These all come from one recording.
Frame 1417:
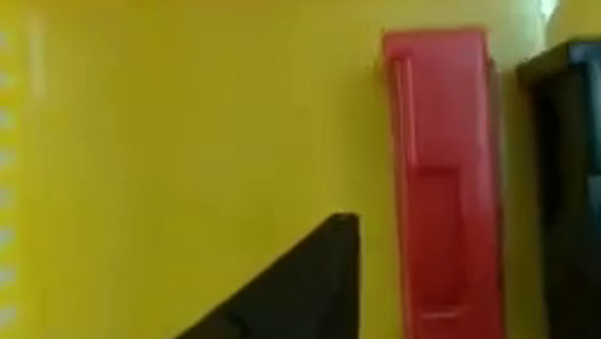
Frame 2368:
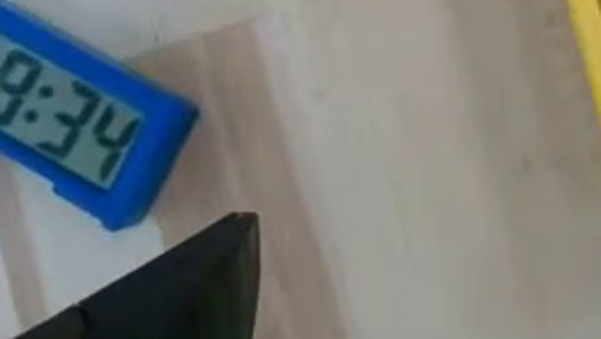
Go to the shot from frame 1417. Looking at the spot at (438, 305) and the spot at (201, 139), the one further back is the spot at (201, 139).
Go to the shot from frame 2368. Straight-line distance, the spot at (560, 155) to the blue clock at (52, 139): 13 cm.
